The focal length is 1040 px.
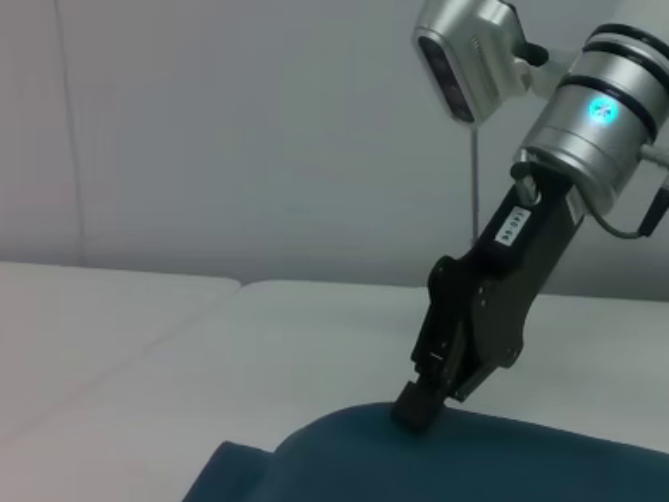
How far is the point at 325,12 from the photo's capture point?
84.7 cm

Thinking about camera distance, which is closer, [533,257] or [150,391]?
[533,257]

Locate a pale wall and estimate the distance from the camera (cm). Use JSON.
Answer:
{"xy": [184, 21], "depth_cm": 88.8}

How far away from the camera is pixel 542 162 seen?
0.52 m

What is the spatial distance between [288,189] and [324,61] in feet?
0.39

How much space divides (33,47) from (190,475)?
1.703ft

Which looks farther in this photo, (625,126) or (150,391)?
(150,391)

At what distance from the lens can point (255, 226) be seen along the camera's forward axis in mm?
923

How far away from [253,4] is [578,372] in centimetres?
40.8

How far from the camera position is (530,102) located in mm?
815

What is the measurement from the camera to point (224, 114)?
90.1 centimetres

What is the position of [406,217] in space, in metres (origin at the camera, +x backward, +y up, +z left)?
(-0.875, 0.028, -0.061)

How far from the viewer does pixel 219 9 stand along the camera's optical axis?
2.873 feet

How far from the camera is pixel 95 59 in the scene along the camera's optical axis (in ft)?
3.04

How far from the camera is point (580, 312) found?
0.79 metres

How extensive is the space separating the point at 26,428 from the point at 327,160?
354mm

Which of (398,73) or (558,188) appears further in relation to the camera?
(398,73)

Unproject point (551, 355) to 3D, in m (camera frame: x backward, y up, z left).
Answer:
(-0.705, -0.070, -0.146)
